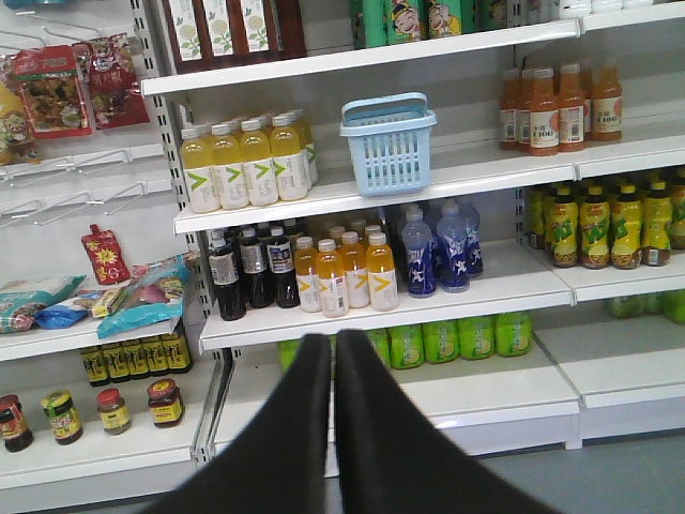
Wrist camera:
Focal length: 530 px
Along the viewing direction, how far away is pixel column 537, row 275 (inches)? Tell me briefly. The camera sees pixel column 537, row 275 at a depth of 48.8 in.
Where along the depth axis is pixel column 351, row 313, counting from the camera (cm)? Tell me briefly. The distance between the lens and pixel column 351, row 313 is 117.0 cm.
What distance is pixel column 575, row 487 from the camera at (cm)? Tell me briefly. Pixel column 575, row 487 lies at roughly 120.9 cm from the camera.
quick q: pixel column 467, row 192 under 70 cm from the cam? no
